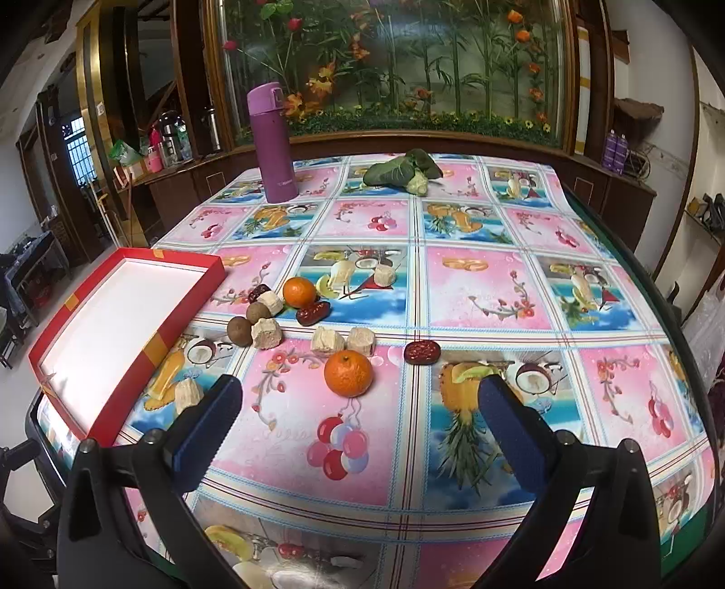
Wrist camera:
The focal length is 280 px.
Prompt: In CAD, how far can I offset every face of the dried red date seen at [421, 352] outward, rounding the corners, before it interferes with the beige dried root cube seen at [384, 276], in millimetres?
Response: Approx. 84 millimetres

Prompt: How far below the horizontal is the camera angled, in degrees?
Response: Approx. 41 deg

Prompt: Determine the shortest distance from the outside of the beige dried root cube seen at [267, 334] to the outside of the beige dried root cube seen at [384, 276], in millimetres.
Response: Approx. 104 millimetres

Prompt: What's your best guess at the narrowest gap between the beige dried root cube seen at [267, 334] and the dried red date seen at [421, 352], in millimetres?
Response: Approx. 100 millimetres

